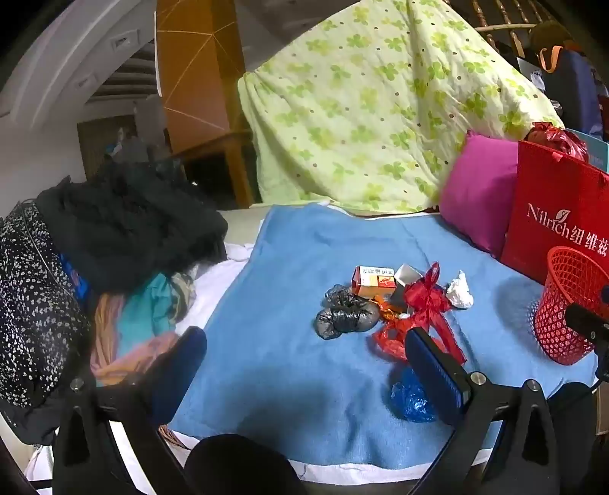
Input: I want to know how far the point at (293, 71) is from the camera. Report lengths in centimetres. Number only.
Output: 90.2
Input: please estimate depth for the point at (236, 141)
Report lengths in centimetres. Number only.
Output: 98.2
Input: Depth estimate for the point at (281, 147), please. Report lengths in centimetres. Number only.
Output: 103.8
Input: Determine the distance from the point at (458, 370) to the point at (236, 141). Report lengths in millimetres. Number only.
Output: 1164
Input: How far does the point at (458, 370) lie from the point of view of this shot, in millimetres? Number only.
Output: 65
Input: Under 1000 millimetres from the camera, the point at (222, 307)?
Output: yes
